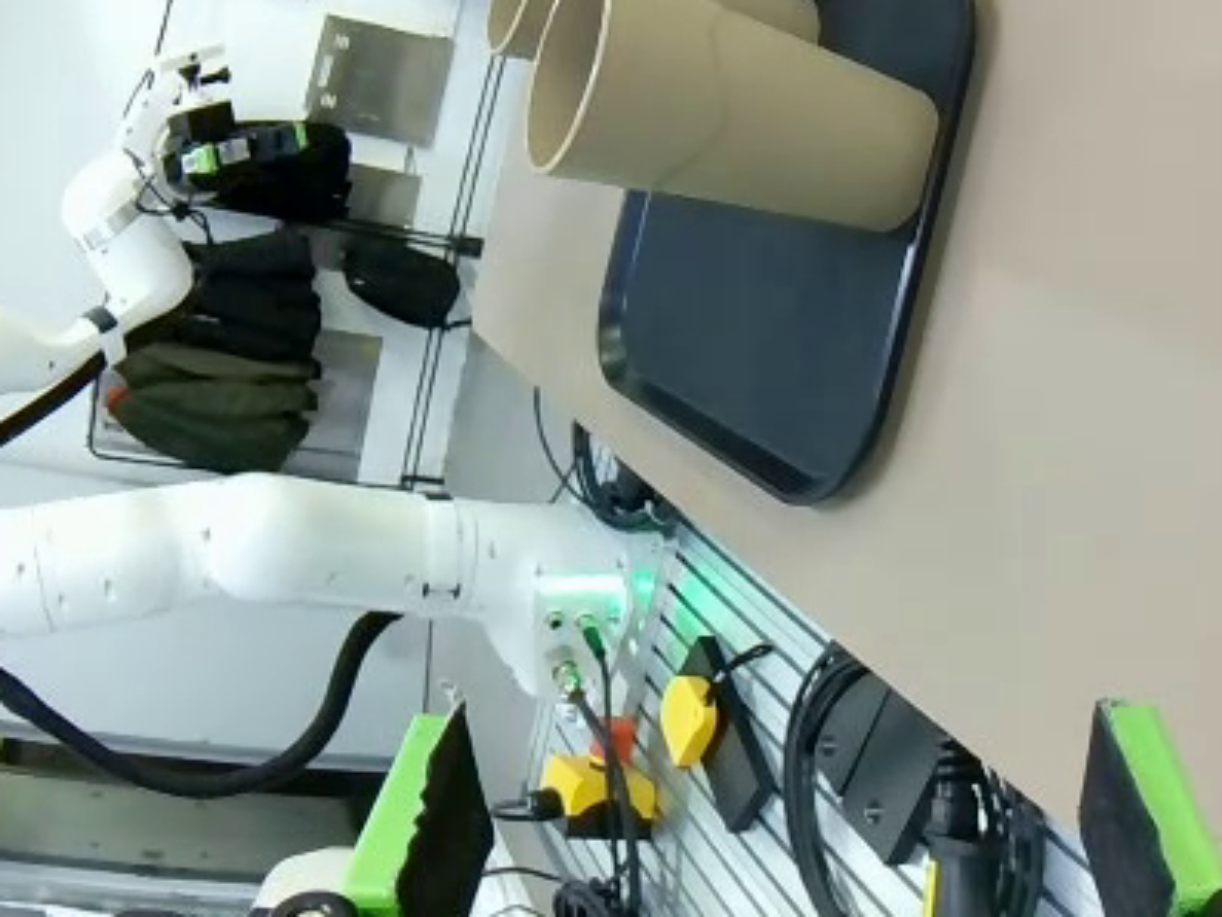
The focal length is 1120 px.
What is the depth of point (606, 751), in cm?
92.3
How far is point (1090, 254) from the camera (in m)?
0.380
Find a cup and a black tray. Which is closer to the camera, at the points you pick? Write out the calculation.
Cup: pixel (665, 91), depth ≈ 38.8 cm
Black tray: pixel (754, 325), depth ≈ 58.9 cm
Compare the depths: 38.8 < 58.9
Closer: cup
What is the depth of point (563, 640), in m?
0.982
